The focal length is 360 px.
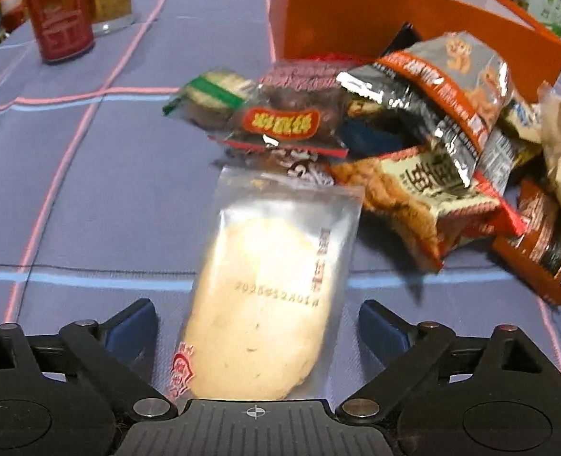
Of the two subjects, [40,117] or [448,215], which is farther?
[40,117]

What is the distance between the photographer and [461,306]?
0.568 feet

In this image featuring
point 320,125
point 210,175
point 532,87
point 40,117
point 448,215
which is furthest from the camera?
point 532,87

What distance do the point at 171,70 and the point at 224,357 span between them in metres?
0.251

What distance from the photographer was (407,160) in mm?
188

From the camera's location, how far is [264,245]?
148 mm

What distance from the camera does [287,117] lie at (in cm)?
19.7

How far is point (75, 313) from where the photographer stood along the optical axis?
0.147 m

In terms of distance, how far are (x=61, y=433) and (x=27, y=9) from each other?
376mm

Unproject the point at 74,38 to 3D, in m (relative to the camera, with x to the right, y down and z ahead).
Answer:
(-0.202, -0.188, 0.273)

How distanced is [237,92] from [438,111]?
133mm

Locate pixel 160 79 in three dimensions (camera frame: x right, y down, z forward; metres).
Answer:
(-0.100, -0.125, 0.270)

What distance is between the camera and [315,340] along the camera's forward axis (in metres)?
0.136

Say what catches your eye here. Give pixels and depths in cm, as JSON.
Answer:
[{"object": "pale round cake", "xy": [266, 299], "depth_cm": 14.1}, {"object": "red can", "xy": [59, 10], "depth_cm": 24.1}, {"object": "orange box", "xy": [395, 12], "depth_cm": 21.6}]

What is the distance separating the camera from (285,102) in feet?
0.658

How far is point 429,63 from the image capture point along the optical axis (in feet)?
0.579

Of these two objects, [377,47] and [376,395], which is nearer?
[376,395]

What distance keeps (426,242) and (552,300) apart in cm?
11.5
